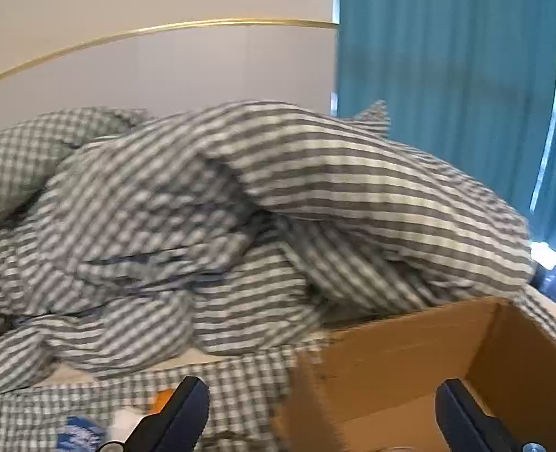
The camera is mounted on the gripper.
Prompt: Locate a blue-and-white printed wrapper with one point. Write none for anything that's not in the picture.
Response: (78, 436)

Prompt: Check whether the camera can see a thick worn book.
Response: no

Prompt: Which is further off, point (173, 20) or point (504, 167)?
Response: point (504, 167)

